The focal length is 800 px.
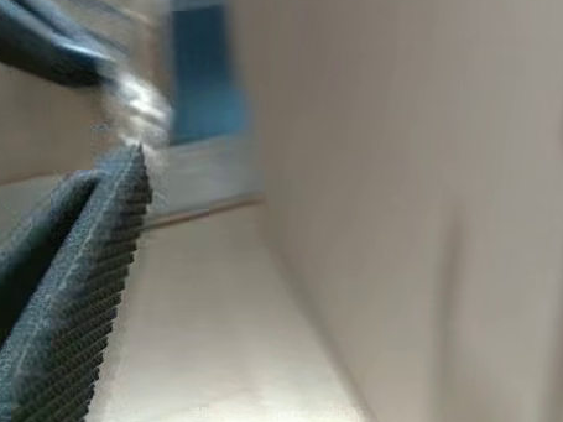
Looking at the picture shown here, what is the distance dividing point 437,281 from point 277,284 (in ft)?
2.160

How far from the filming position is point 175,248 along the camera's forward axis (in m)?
1.527

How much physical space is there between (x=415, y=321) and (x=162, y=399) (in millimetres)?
553

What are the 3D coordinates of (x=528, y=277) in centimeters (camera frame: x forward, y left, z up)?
(57.2, -18.2, -5.0)

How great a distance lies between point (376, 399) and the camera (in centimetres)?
108.5

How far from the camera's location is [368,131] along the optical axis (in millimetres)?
831

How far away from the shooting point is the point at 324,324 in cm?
128.2

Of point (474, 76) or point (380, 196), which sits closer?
point (474, 76)

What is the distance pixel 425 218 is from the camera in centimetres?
73.9

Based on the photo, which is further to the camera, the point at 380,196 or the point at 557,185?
the point at 380,196

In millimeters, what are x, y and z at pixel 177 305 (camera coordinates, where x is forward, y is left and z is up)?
(1409, 176, -164)

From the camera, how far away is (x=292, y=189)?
4.084 ft

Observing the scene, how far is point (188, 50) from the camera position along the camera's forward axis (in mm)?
2183

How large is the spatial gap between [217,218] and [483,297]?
3.113ft

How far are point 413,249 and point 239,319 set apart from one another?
0.609 m

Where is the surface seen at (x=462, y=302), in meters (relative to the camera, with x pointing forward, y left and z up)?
(0.705, -0.163, -0.083)

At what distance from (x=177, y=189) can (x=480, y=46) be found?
1.161m

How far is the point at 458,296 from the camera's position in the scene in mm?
714

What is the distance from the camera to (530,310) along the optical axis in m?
0.585

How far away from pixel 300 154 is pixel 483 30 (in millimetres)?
616
